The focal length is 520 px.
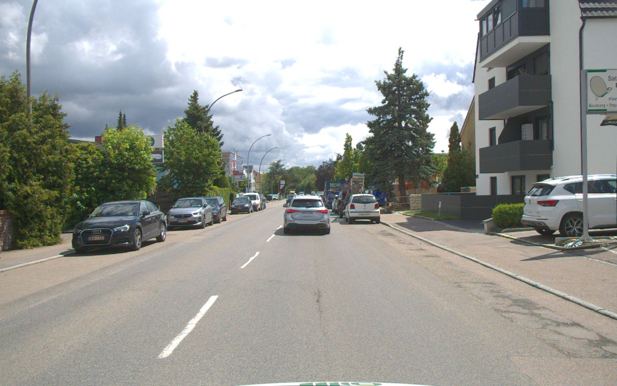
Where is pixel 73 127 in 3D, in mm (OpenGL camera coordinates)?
(-8239, 2035, -17821)

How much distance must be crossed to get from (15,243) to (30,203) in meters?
1.23

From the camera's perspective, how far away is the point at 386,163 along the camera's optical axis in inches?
1622

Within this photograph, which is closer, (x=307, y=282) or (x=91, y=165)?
(x=307, y=282)

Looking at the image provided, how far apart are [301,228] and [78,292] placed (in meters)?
11.3

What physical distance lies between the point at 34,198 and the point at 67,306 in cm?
895

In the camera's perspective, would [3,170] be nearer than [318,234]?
Yes

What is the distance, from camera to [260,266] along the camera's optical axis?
1133 centimetres

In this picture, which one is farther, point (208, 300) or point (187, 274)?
point (187, 274)

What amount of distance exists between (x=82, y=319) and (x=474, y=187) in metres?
33.8

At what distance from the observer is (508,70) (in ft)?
93.8

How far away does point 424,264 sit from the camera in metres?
11.5

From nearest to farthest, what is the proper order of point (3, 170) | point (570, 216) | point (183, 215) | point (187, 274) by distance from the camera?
point (187, 274) < point (570, 216) < point (3, 170) < point (183, 215)

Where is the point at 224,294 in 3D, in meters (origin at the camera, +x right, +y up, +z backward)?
(-1.39, -1.54, -8.07)

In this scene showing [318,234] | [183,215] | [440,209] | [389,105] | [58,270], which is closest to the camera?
[58,270]

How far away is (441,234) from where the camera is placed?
1871cm

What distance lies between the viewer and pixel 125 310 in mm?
7072

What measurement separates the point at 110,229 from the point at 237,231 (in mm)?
8076

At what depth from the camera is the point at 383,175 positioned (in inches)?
1620

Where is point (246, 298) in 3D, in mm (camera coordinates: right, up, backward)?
(-1002, -1564, -7816)

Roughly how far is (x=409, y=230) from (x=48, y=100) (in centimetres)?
1431

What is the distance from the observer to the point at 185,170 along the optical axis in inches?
1628

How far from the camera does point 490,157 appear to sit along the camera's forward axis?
2706 cm
